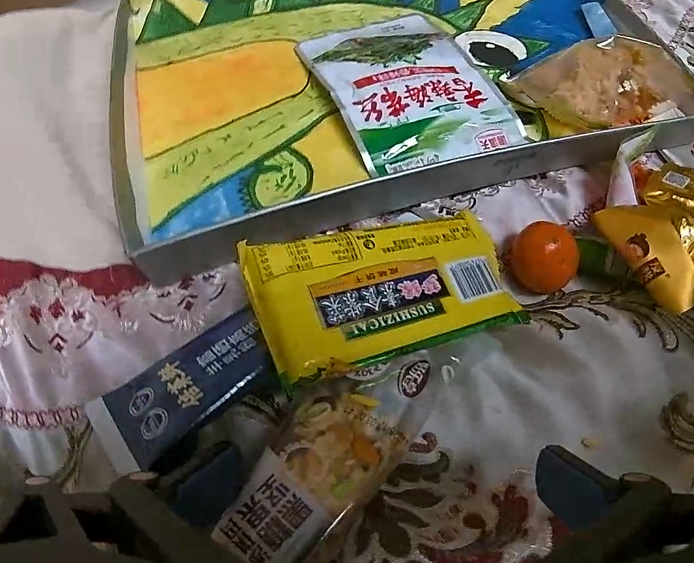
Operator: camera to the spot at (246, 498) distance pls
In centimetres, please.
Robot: Maybe 13.2 centimetres.
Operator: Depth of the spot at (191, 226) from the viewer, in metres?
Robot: It's 0.228 metres away.
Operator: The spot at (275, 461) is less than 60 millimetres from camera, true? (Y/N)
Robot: N
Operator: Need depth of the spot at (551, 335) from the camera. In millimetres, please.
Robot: Somewhere near 196 millimetres.
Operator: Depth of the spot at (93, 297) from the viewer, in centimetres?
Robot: Around 21.5 centimetres.
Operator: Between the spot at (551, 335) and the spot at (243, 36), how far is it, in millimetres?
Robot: I'd say 271 millimetres.
